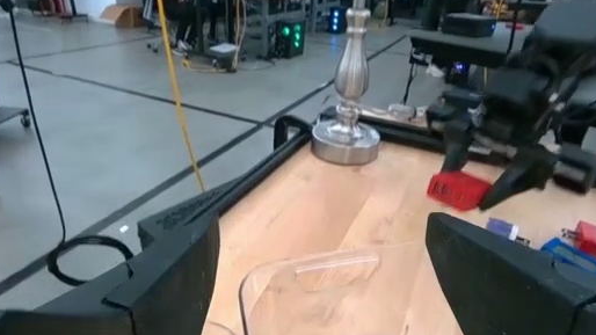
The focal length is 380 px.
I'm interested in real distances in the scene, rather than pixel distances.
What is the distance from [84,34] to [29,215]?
4413 mm

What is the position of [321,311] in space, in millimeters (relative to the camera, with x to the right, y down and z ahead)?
(23, 143, 376)

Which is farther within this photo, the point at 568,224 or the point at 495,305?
the point at 568,224

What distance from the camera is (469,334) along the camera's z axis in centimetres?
8.9

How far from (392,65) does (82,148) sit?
11.202ft

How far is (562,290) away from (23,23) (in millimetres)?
7112

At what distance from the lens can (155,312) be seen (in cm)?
6.8

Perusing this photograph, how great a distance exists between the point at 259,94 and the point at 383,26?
3.833 meters

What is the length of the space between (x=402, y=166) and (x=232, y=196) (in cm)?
30.8

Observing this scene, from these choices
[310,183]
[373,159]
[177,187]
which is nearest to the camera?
[310,183]

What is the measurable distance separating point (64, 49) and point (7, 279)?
4190 millimetres

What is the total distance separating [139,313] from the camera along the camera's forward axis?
62mm

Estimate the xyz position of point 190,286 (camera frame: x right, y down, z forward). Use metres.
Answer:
(-0.024, 0.027, 0.084)

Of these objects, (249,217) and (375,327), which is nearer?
(375,327)

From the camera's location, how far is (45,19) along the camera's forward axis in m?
5.820

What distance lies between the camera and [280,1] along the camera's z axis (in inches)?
189.77

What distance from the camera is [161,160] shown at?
2335mm

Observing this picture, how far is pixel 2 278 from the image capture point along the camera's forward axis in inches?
55.84

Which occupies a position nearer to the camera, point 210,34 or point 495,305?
point 495,305

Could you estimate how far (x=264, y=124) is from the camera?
291.5 cm

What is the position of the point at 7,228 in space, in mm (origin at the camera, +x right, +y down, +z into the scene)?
(-1329, 281, 1669)

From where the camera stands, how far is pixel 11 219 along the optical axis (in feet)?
5.669

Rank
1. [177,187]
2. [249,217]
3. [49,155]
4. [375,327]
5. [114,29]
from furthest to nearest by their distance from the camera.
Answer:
[114,29] > [49,155] > [177,187] > [249,217] > [375,327]
